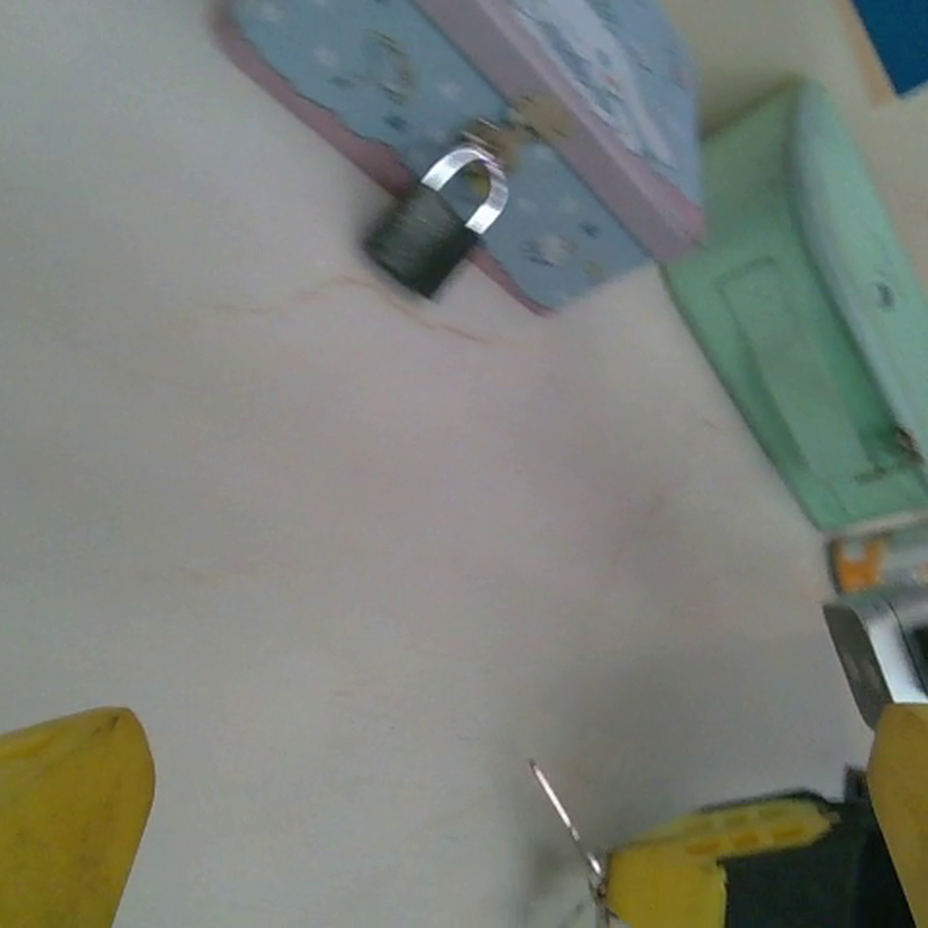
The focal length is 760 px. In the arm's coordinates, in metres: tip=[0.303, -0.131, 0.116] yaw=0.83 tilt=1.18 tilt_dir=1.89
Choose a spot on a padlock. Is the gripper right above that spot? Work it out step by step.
Padlock: at (430, 225)
Going straight down, the gripper lands at: (123, 790)
Gap right in the image ≈ 0.050 m
Gap up in the image ≈ 0.174 m
Image right, in the arm's axes = (cos(yaw), sin(yaw)) = (cos(0.83), sin(0.83)) = (0.675, 0.738)
Image up, in the arm's axes = (-sin(yaw), cos(yaw)) = (-0.738, 0.675)
Move = gap right * image right + gap up * image up = 0.050 * (0.675, 0.738) + 0.174 * (-0.738, 0.675) = (-0.095, 0.154) m
Target = tip + move = (0.303, -0.131) + (-0.095, 0.154) = (0.208, 0.023) m
Distance to move = sqrt((-0.095)^2 + 0.154^2) = 0.181 m
Lined up (within 0.02 m)? 0.181 >= 0.02, so no
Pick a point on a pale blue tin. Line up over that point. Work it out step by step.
Pale blue tin: at (573, 97)
Going straight down, the gripper lands at: (123, 790)
Gap right in the image ≈ 0.059 m
Gap up in the image ≈ 0.202 m
Image right, in the arm's axes = (cos(yaw), sin(yaw)) = (cos(0.83), sin(0.83)) = (0.675, 0.738)
Image up, in the arm's axes = (-sin(yaw), cos(yaw)) = (-0.738, 0.675)
Move = gap right * image right + gap up * image up = 0.059 * (0.675, 0.738) + 0.202 * (-0.738, 0.675) = (-0.109, 0.180) m
Target = tip + move = (0.303, -0.131) + (-0.109, 0.180) = (0.194, 0.049) m
Distance to move = sqrt((-0.109)^2 + 0.180^2) = 0.210 m
Lined up already (within 0.02 m)? 0.210 >= 0.02, so no
